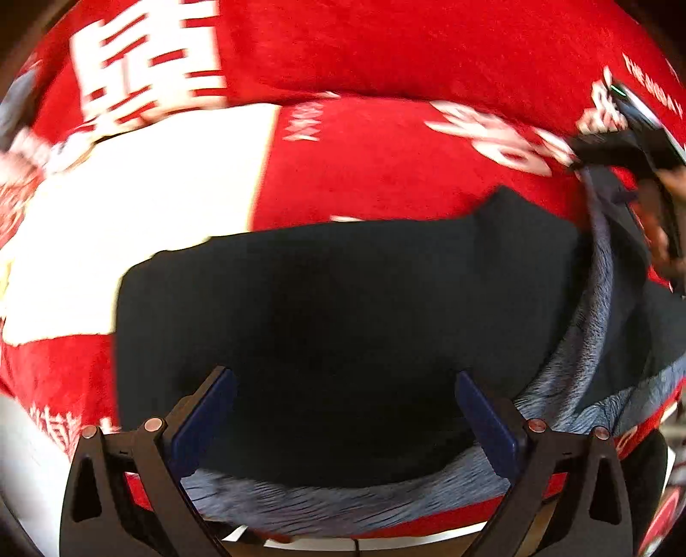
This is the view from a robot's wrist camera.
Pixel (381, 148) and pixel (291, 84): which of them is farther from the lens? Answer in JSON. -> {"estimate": "pixel (291, 84)"}
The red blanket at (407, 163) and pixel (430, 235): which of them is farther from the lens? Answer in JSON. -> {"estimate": "red blanket at (407, 163)"}
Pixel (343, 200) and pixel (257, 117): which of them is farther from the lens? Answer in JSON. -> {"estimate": "pixel (257, 117)"}
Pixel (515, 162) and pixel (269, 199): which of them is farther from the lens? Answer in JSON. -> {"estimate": "pixel (515, 162)"}
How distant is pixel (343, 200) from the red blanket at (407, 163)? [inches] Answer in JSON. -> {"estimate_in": 3.3}
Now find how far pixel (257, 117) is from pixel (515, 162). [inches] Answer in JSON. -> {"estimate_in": 13.2}
